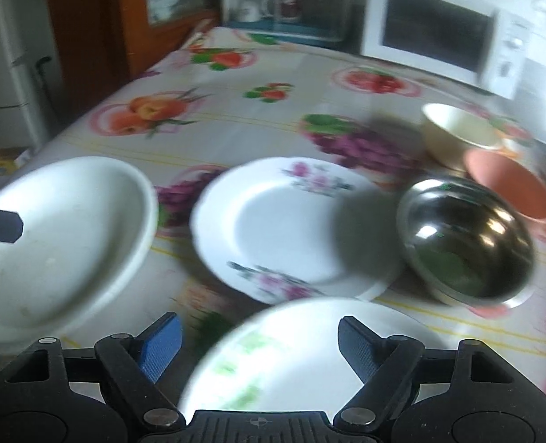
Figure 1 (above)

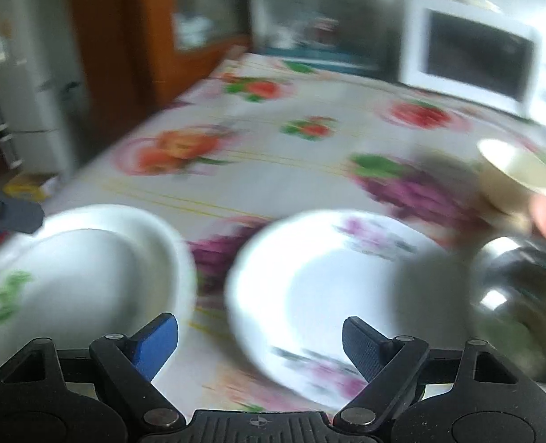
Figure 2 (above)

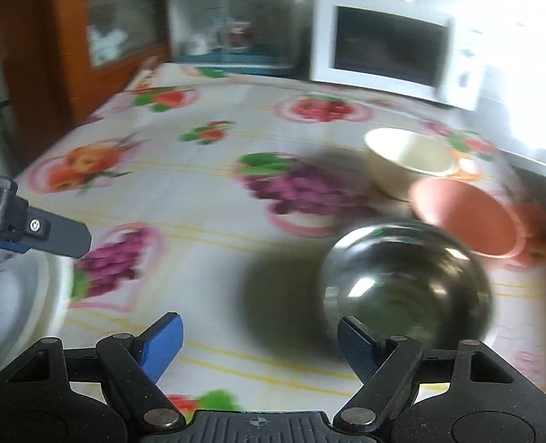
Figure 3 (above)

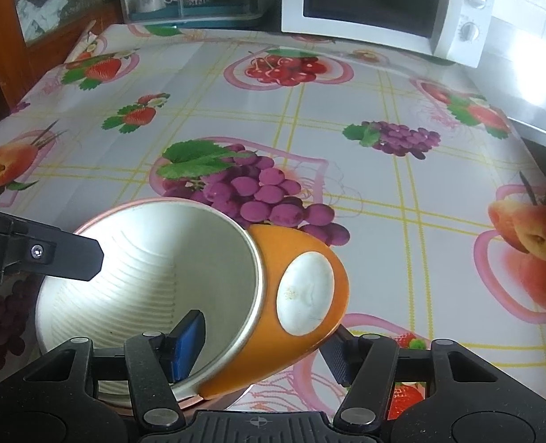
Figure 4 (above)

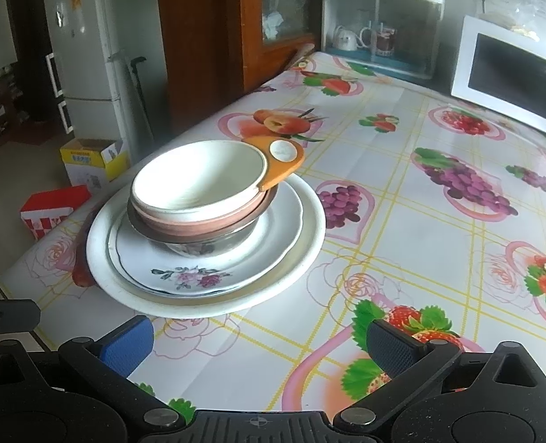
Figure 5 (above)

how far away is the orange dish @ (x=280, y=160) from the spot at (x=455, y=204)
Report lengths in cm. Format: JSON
{"answer_cm": 25.6}
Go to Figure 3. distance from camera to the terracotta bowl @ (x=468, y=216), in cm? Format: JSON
{"answer_cm": 30.2}
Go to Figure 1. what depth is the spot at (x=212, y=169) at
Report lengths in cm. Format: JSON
{"answer_cm": 35.6}
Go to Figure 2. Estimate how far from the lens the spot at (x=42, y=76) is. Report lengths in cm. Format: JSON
{"answer_cm": 93.2}
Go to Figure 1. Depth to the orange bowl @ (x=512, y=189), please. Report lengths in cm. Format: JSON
{"answer_cm": 31.1}
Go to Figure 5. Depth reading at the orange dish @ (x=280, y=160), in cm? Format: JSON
{"answer_cm": 27.0}
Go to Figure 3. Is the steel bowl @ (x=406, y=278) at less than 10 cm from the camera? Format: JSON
{"answer": false}
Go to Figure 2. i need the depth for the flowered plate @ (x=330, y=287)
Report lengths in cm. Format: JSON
{"answer_cm": 24.5}
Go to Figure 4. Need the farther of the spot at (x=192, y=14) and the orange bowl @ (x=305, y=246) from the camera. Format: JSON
{"answer": "spot at (x=192, y=14)"}
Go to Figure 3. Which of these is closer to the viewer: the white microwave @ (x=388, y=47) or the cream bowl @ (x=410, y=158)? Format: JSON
{"answer": "cream bowl"}
